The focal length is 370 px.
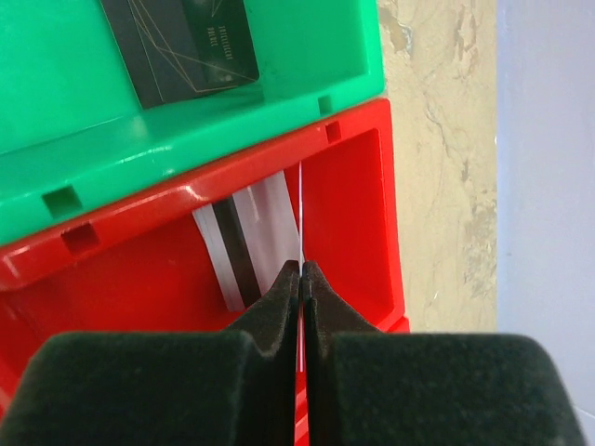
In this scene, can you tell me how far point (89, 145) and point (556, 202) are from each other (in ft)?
1.497

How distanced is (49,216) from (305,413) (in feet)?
0.237

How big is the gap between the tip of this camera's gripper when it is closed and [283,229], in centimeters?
7.5

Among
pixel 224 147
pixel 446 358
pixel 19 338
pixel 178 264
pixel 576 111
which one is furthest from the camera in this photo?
pixel 576 111

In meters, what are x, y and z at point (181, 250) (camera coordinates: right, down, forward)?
(-0.063, 0.012, 0.187)

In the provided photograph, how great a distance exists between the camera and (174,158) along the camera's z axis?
10.0 centimetres

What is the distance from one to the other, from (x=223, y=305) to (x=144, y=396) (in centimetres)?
18.7

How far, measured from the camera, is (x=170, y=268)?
0.186 meters

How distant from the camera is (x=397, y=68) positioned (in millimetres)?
268

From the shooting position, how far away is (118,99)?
154 millimetres

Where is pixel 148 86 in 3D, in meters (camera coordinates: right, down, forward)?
(-0.067, -0.061, 0.157)

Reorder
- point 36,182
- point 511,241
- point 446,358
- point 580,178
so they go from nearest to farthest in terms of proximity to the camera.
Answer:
1. point 446,358
2. point 36,182
3. point 580,178
4. point 511,241

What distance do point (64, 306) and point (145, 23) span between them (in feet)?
0.414

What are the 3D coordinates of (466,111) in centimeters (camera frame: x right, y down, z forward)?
(15.5, -11.2, 34.6)

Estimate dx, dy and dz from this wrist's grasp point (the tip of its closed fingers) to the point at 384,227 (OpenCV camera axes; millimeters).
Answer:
(39, -16, 24)

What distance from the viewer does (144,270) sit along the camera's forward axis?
17.8 cm

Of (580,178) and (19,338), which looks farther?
(580,178)

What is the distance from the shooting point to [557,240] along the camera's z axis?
1.408 ft

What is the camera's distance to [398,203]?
1.019 feet

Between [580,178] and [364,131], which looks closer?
[364,131]

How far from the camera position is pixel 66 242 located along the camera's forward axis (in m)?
0.087

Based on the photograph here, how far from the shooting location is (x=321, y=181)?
193 millimetres

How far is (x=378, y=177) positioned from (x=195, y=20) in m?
0.107

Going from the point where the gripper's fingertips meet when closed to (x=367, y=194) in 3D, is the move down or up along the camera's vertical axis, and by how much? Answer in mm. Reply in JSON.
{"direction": "up", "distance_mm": 31}

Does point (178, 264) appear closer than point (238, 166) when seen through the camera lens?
No

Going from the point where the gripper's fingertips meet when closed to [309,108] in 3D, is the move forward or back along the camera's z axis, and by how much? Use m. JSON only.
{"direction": "back", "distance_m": 0.023}

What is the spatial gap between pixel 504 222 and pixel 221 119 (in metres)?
0.453
